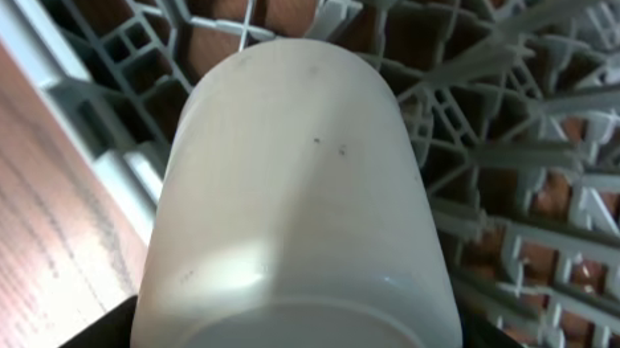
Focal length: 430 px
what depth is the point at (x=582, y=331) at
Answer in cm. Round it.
29cm
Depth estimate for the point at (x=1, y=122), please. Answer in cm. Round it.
23cm
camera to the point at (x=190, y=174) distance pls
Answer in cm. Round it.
8cm
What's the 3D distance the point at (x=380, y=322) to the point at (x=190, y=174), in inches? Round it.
2in
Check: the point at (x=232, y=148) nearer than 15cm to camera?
Yes
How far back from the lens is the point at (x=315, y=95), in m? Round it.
0.09m
